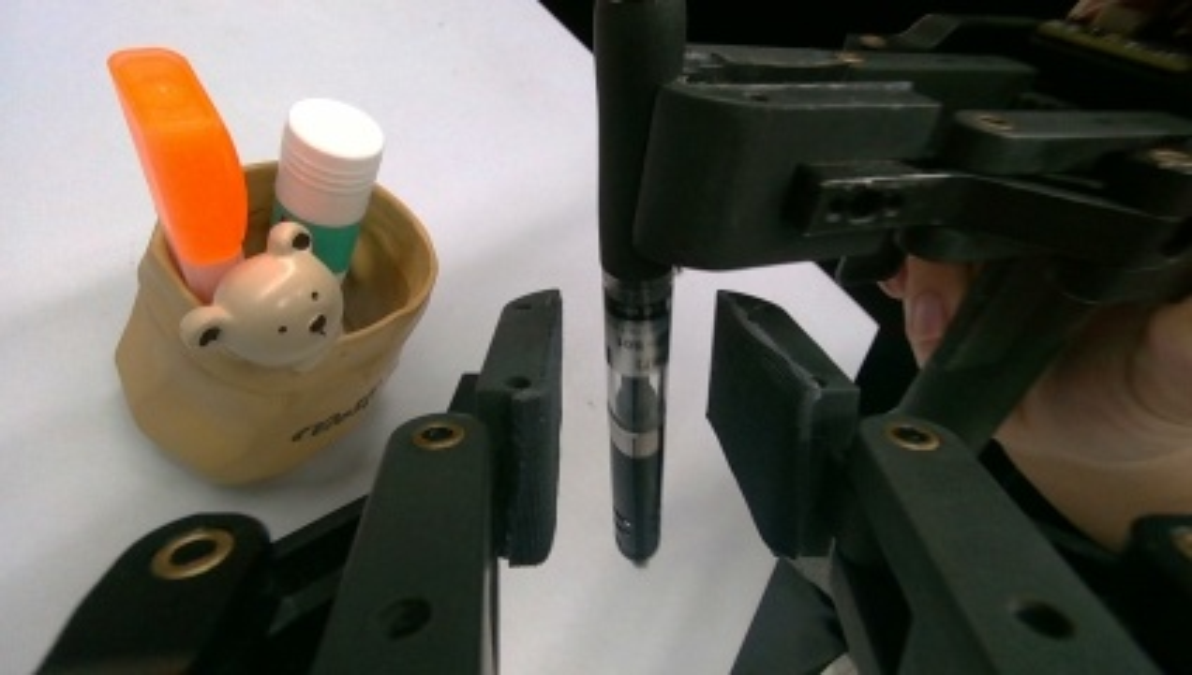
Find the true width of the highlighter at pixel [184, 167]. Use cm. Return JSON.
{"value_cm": 1.7}

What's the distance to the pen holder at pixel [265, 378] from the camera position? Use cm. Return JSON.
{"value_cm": 15.6}

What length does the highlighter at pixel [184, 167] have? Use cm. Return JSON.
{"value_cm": 4.7}

